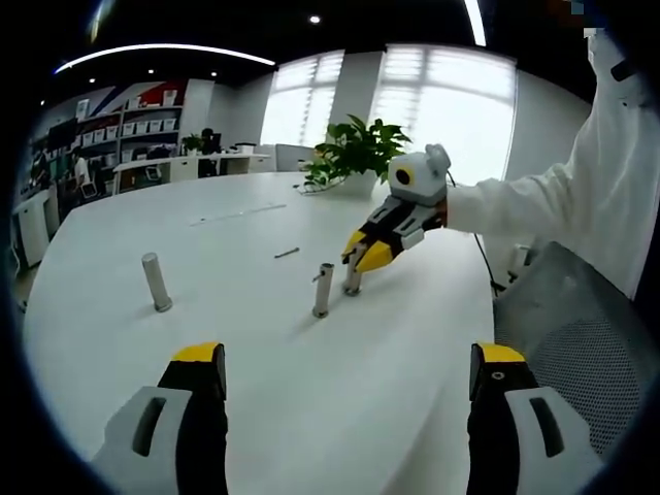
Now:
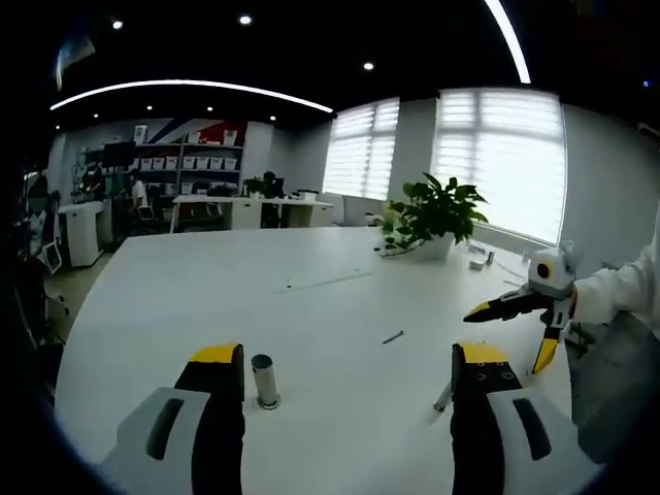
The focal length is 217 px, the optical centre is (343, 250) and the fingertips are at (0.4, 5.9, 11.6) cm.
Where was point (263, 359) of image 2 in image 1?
[151, 255]
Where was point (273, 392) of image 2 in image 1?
[163, 292]
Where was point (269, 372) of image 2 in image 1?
[155, 266]
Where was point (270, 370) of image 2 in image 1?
[156, 264]
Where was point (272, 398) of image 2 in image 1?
[163, 300]
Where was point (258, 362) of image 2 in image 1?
[145, 258]
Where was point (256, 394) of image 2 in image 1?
[151, 301]
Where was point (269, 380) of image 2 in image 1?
[156, 275]
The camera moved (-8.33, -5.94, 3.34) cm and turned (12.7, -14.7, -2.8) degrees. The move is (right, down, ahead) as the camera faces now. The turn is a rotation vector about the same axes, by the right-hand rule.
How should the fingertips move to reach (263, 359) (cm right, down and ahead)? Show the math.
Same point in image 1: (151, 255)
Lens distortion: too large to triangulate
Depth ≈ 16.7 cm
Right of the camera ≈ -7.1 cm
Down from the camera ≈ 9.8 cm
From the fingertips = (right, down, depth) - fingertips = (-7.1, 9.8, 16.7) - (0.4, 5.9, 11.6) = (-7.5, 3.9, 5.1) cm
Would closing now pinch that exact spot? no
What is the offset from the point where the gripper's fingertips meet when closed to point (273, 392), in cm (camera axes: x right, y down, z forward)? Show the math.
Same point in image 1: (163, 292)
Lens distortion: too large to triangulate
Depth ≈ 17.2 cm
Right of the camera ≈ -6.8 cm
Down from the camera ≈ 14.0 cm
From the fingertips = (right, down, depth) - fingertips = (-6.8, 14.0, 17.2) - (0.4, 5.9, 11.6) = (-7.2, 8.1, 5.6) cm
Would closing now pinch that exact spot? no
